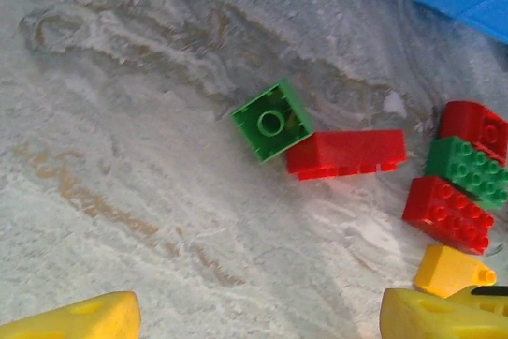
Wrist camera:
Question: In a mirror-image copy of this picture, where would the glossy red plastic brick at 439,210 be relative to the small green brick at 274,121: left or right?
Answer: left

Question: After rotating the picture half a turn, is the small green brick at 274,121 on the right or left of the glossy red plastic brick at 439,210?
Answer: right

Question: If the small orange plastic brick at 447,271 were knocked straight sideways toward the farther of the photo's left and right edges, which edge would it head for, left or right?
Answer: left

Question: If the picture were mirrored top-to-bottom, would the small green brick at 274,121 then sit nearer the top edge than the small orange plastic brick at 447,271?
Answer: no

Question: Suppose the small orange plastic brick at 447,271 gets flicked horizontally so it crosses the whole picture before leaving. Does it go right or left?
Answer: left

